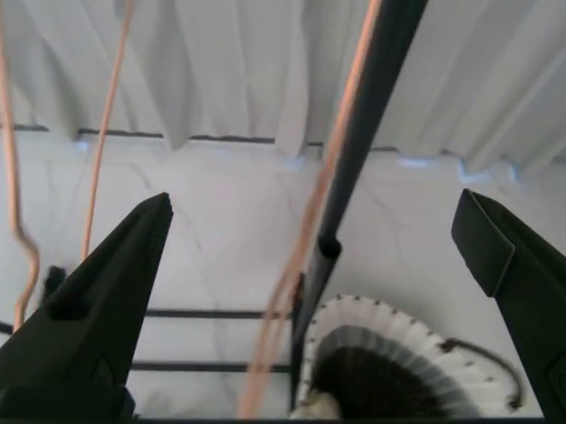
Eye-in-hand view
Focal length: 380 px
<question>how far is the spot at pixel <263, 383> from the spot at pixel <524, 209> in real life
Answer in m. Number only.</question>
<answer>1.04</answer>
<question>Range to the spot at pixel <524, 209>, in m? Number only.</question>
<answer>1.30</answer>
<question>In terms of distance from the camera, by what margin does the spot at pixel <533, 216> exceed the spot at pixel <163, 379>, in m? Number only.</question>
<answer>0.27</answer>
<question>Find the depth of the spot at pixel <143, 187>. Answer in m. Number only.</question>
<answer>1.28</answer>
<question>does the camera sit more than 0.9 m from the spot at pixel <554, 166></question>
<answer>yes</answer>
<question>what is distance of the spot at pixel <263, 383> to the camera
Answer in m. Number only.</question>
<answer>1.03</answer>
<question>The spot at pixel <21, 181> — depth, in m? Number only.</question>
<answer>1.28</answer>
